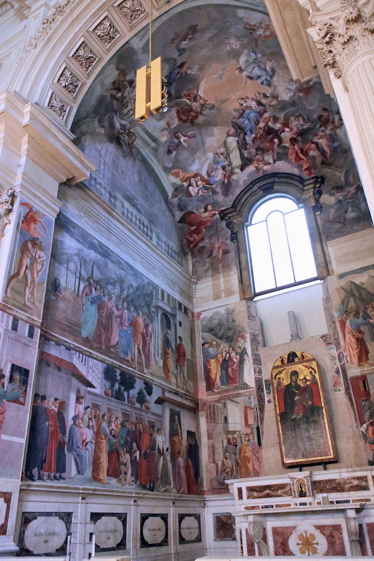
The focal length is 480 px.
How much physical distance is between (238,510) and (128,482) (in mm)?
2453

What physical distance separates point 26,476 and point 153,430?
4.04 metres

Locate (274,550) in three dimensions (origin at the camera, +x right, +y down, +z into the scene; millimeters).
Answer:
(1738, 5376, 9492)

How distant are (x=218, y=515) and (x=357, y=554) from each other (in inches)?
156

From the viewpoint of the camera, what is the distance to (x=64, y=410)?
336 inches

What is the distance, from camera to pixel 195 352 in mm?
13938

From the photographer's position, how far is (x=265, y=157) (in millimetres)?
14508

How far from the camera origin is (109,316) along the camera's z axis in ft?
35.0

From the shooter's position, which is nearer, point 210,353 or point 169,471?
point 169,471

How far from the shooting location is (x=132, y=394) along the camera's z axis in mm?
10547

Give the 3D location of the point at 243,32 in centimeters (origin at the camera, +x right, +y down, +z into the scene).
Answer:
(144, -632, 1219)

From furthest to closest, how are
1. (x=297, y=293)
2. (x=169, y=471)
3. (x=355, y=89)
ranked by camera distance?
(x=297, y=293) > (x=169, y=471) > (x=355, y=89)

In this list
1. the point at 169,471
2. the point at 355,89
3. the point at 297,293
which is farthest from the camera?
the point at 297,293

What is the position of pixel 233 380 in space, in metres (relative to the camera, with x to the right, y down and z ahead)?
(1.25, 2.72, 12.94)

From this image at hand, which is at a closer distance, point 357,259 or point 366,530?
point 366,530

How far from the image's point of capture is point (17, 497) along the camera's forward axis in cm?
699

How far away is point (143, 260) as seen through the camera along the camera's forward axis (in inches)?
501

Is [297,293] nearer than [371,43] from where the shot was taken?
No

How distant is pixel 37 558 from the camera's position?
3.91 meters

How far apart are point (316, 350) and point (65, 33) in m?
9.46

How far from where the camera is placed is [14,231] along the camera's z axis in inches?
330

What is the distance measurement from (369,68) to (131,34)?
7973 mm

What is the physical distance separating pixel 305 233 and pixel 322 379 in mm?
4405
